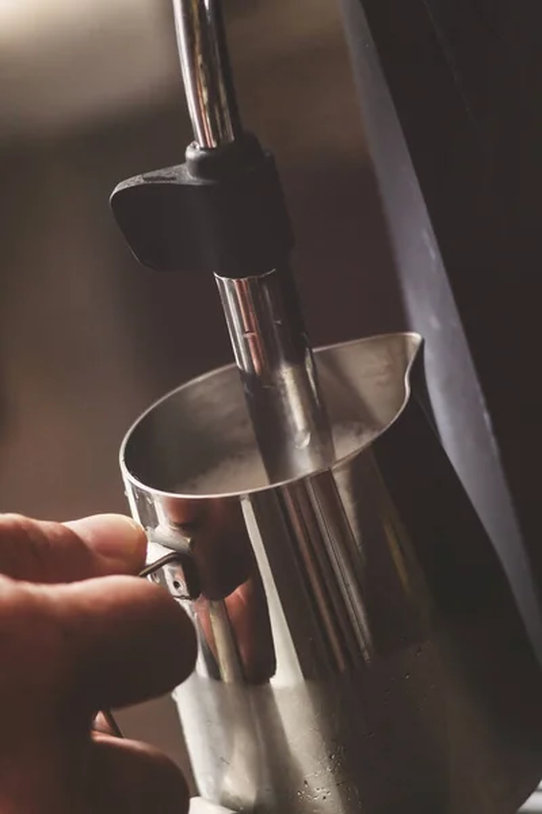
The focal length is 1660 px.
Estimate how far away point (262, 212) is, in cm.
39.5
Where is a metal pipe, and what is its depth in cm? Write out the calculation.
Position in the image: (278, 372)
Edge pixels: (254, 277), (302, 475)
Size in pixels = √((302 - 254)² + (475 - 277)²) = 204 px
Actual size ≈ 5.2 cm
Distance = focal length · actual size / size in pixels = 1660 · 5.2 / 204 = 42.3 cm
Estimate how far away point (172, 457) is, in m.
0.456
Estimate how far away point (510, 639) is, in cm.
42.2
